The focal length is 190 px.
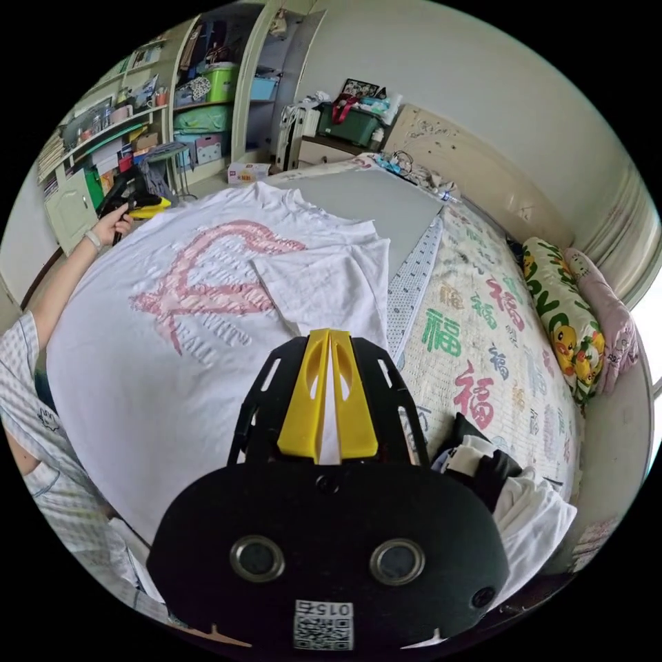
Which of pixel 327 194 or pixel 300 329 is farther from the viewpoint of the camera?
pixel 327 194

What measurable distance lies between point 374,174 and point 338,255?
111.2 cm

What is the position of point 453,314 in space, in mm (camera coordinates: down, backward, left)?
(-56, -483, -352)

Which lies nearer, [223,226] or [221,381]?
[221,381]

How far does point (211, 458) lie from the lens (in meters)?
0.207

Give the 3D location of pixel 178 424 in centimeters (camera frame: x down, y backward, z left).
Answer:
(13.2, -21.7, 22.1)

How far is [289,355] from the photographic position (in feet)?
0.319

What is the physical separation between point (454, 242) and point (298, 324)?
0.921 metres

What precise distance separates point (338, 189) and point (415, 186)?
99.0 cm

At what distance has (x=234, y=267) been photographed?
359 mm

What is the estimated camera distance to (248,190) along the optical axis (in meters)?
0.514

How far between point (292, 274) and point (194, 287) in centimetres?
19.7

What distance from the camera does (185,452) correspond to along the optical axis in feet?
0.665

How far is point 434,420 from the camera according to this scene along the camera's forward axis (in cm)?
32.1

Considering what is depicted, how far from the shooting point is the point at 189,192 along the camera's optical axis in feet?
4.979

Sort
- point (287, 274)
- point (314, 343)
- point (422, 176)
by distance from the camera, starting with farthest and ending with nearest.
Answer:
point (422, 176), point (287, 274), point (314, 343)

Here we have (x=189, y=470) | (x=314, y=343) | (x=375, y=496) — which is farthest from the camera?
(x=189, y=470)

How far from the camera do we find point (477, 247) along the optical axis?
0.888 meters

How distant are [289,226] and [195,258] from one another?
0.255 meters

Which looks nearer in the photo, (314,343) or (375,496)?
(375,496)

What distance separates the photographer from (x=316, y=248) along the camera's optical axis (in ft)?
1.457

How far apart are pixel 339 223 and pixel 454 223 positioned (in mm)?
974

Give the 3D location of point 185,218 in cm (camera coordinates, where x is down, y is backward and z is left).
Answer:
(-32.8, -40.3, 40.9)
